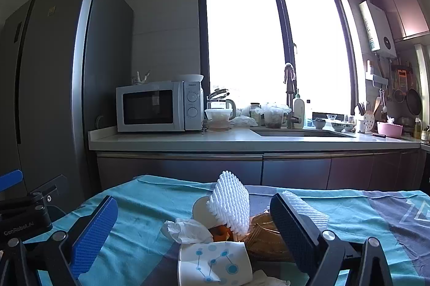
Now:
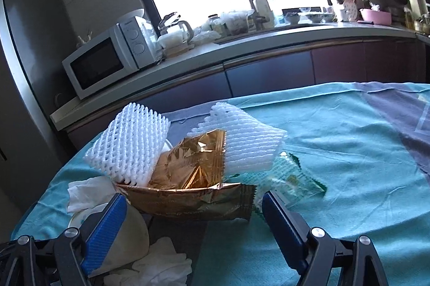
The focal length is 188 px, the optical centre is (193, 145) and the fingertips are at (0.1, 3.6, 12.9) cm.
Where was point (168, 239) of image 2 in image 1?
[262, 271]
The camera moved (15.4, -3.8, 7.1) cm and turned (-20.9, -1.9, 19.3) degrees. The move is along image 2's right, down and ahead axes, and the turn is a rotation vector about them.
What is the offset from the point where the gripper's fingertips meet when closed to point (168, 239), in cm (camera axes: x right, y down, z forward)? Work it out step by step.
Match in image 1: (262, 271)
Lens distortion: too large to triangulate
Estimated depth ≈ 15.2 cm
Right of the camera ≈ -2.2 cm
Down from the camera ≈ 8.5 cm
Offset = (right, down, depth) − fingertips = (-2.2, 8.5, 15.2) − (0.1, 3.6, 12.9) = (-2.3, 4.9, 2.3) cm
If I closed now, would that point be between the fingertips? no
